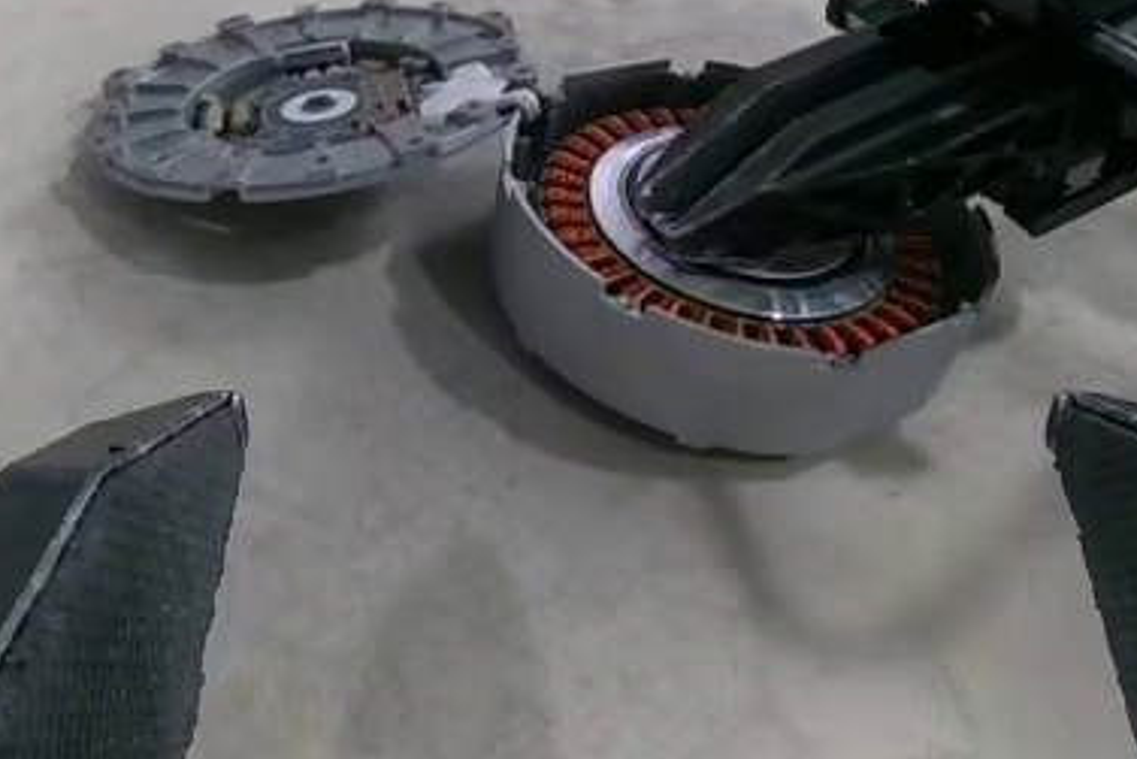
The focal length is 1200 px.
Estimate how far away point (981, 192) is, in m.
0.213
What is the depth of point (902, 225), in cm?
20.8
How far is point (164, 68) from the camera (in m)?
0.253
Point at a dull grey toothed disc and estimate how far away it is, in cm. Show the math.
Location: (312, 101)
Edge pixels: (93, 134), (529, 69)
Apparent span = sqrt((529 - 93)**2 + (134 - 69)**2) = 441 px
True span ~ 8.6 cm
Depth = focal length * true span / apparent span = 1200 * 8.6 / 441 = 23.4 cm
